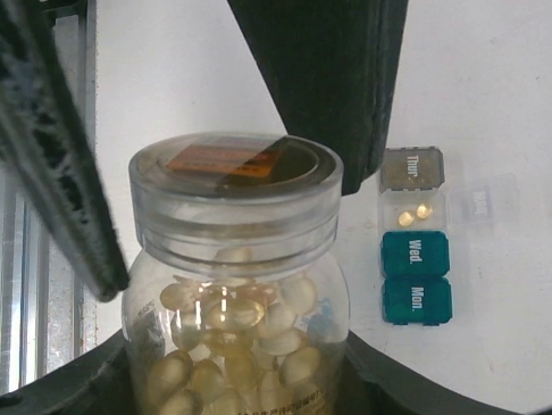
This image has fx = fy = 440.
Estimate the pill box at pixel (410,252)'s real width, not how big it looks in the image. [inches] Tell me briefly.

It's about 1.1 inches across.

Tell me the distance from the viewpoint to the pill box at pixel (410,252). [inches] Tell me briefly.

Looks like 10.8 inches.

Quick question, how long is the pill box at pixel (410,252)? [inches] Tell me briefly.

It measures roughly 1.6 inches.

